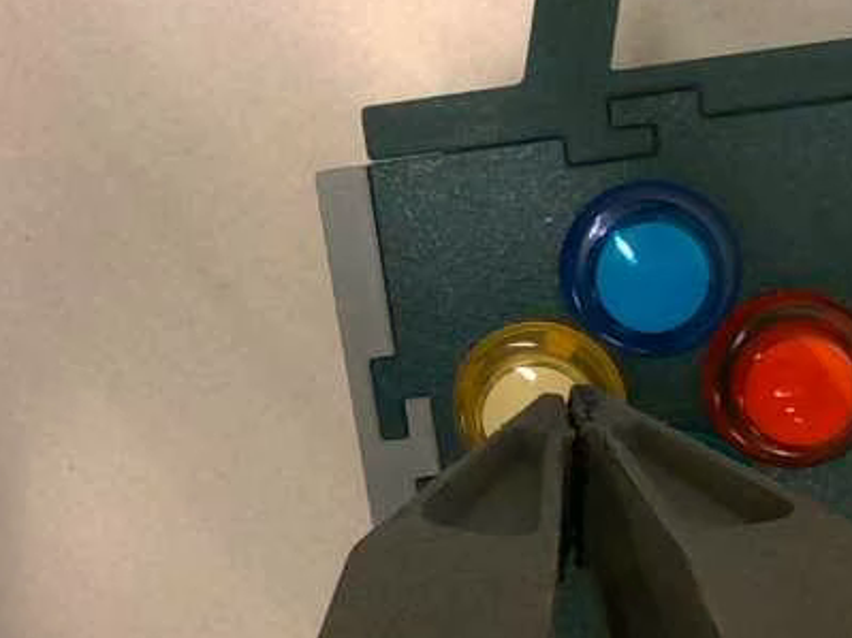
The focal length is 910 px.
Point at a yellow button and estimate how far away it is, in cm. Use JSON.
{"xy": [522, 370], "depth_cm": 16.6}
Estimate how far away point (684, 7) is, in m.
0.24
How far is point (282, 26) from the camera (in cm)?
25.5
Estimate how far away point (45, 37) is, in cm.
26.3
